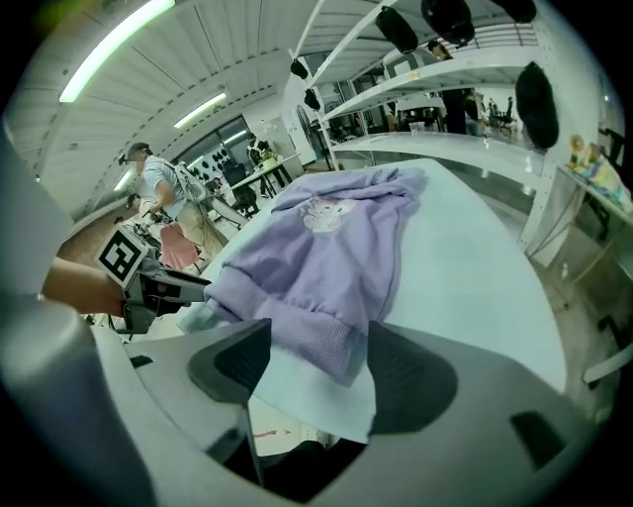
closer one? the spot at (x=350, y=279) / the spot at (x=416, y=220)
Answer:
The spot at (x=350, y=279).
how far away is the spot at (x=299, y=141) from the camera in this shot
Answer:
Roughly 3.696 m.
How far away does the spot at (x=327, y=284) sit from the point where this was shot?
Answer:
Roughly 0.156 m.
Pick the nearer of the spot at (x=397, y=304) and the spot at (x=316, y=188).
Answer:
The spot at (x=397, y=304).
